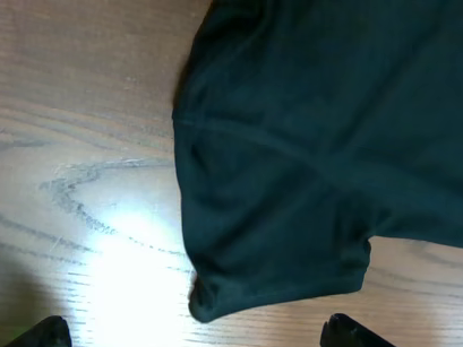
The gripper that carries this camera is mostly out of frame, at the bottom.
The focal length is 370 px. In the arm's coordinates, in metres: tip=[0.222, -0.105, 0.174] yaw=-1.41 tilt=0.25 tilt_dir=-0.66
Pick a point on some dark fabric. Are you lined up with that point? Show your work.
Dark fabric: at (365, 114)
Going straight down, the gripper lands at: (149, 179)
Gap right in the picture ≈ 0.166 m
Gap up in the picture ≈ 0.047 m
Picture right, in the arm's axes = (cos(yaw), sin(yaw)) = (cos(-1.41), sin(-1.41)) = (0.160, -0.987)
Picture up, in the arm's axes = (-sin(yaw), cos(yaw)) = (0.987, 0.160)
Move = gap right × picture right + gap up × picture up = 0.166 × (0.160, -0.987) + 0.047 × (0.987, 0.160) = (0.073, -0.156) m
New position = tip + move = (0.222, -0.105) + (0.073, -0.156) = (0.295, -0.261) m
Distance to move = √(0.073² + (-0.156)²) = 0.172 m
Lined up (within 0.02 m)? 0.172 ≥ 0.02, so no
